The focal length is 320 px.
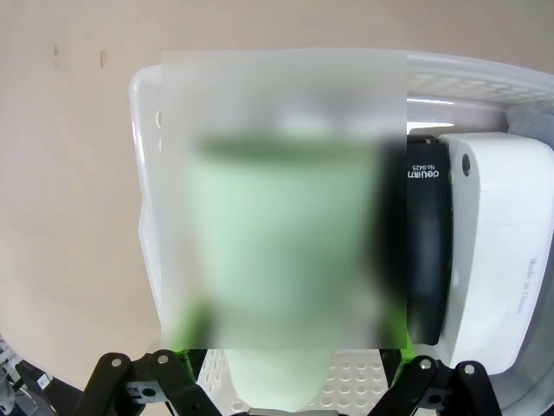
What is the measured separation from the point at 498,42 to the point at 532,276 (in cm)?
12.9

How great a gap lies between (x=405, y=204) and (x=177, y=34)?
17.3cm

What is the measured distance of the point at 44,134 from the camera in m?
0.243

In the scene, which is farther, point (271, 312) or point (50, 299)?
point (50, 299)

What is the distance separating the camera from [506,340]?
112 mm

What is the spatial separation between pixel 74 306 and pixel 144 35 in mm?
313

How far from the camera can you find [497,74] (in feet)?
0.422

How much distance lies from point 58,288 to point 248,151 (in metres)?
0.351

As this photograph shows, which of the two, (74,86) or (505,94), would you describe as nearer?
(505,94)

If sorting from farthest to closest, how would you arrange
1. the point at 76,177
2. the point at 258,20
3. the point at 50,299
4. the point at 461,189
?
the point at 50,299 → the point at 76,177 → the point at 258,20 → the point at 461,189

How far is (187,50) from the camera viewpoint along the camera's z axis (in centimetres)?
18.0

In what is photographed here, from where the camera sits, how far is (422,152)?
12.0 cm

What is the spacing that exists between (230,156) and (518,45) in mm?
176

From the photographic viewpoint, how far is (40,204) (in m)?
0.279

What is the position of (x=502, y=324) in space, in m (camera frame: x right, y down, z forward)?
(0.104, 0.048, 0.110)

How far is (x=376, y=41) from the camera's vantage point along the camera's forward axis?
0.490 ft

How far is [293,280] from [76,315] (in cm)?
34.4

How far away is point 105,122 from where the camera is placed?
217mm

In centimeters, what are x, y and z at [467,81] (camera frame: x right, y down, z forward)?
(10.7, -7.4, 13.8)

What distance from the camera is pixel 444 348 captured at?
0.432 feet

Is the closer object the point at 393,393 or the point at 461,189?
the point at 393,393

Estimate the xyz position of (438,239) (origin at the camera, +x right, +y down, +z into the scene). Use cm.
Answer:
(7.2, 0.9, 12.4)

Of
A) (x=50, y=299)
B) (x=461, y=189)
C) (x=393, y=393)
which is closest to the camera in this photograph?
(x=393, y=393)
